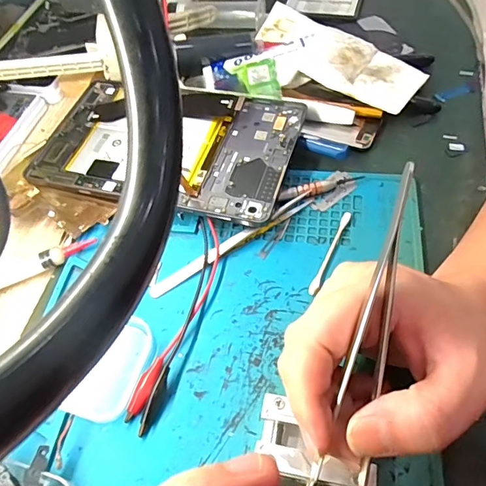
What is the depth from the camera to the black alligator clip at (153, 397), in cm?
25.5
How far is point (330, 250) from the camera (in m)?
0.300
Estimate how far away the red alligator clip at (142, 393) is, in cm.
25.8
